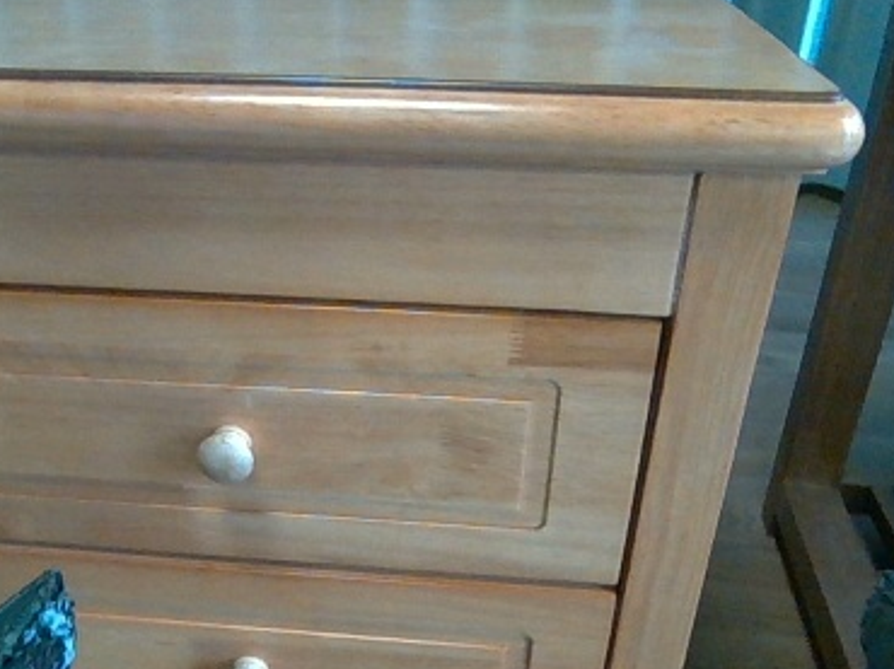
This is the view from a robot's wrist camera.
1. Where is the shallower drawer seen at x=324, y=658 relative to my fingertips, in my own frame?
Left by 3.4 cm, down by 32.4 cm and forward by 30.1 cm
